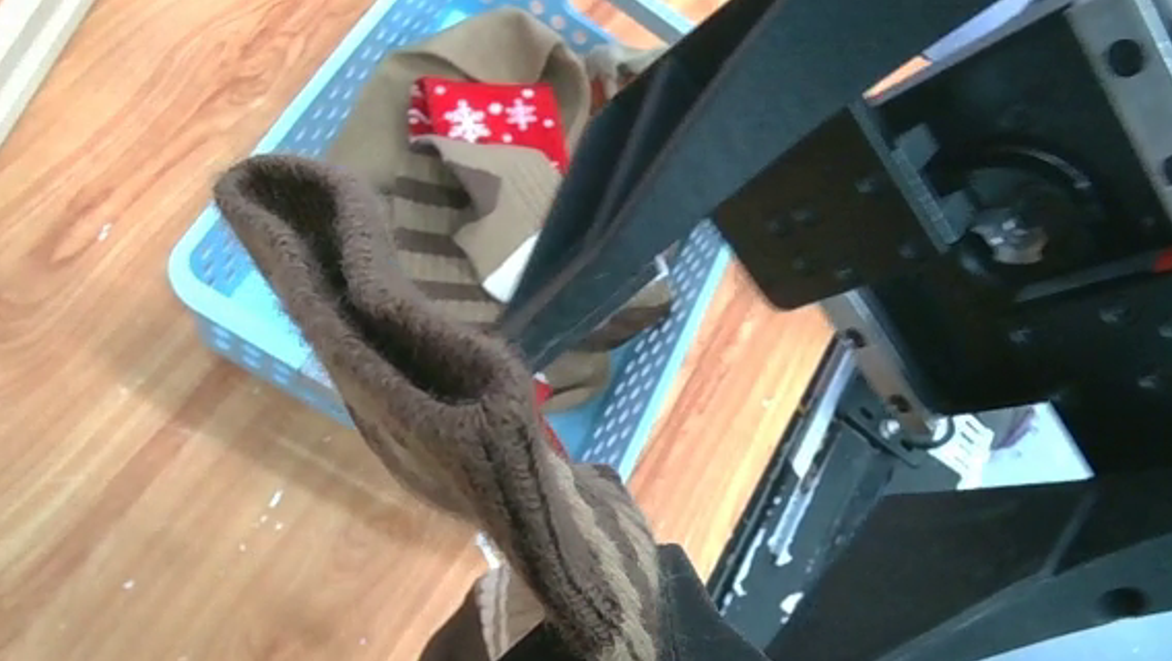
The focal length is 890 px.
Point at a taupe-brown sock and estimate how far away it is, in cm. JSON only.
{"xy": [432, 372], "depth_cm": 8.1}
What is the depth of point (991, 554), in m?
0.173
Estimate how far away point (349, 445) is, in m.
0.442
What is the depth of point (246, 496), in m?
0.415
